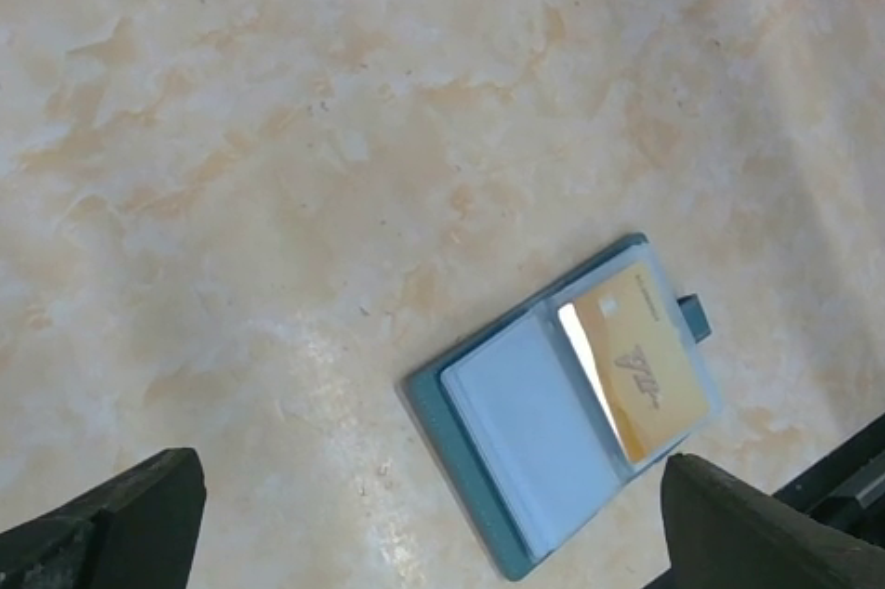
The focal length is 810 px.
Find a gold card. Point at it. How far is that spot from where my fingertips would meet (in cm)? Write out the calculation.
Where the fingertips would meet: pixel (425, 476), depth ~ 14.9 cm
Gold card: pixel (623, 335), depth ~ 38.5 cm
Ahead = object depth - fingertip depth = 38.5 - 14.9 = 23.6 cm
Right of the fingertips ~ 9.5 cm
Down from the fingertips ~ -3.7 cm
Straight-line distance = sqrt(ahead**2 + right**2 + down**2) = sqrt(23.6**2 + 9.5**2 + (-3.7)**2) = 25.7 cm
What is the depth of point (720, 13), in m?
0.46
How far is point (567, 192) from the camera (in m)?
0.40
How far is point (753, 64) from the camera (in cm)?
47.1
